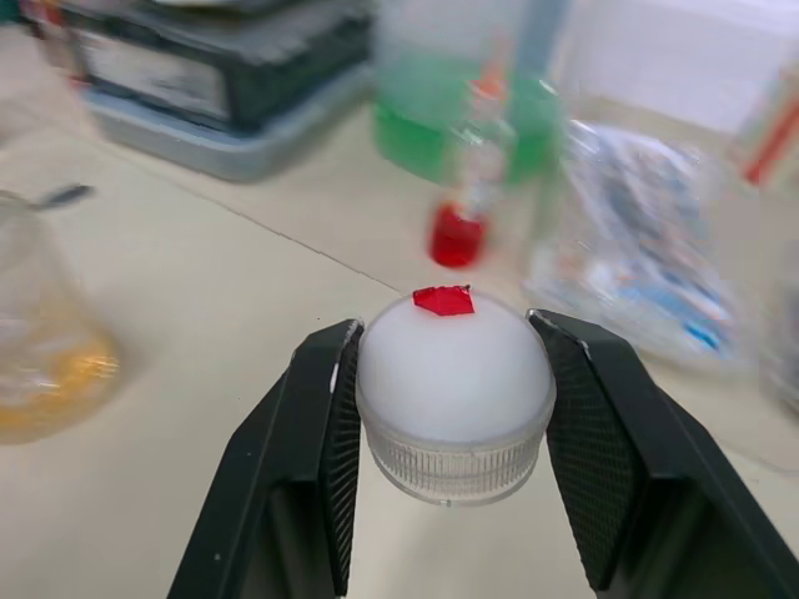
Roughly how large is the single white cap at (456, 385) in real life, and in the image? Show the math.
Actual size ≈ 3.9 cm
Edge pixels: (456, 287), (456, 504)
Apparent size = 504 − 287 = 217 px
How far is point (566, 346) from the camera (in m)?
0.081
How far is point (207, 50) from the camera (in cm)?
32.7
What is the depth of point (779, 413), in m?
0.258
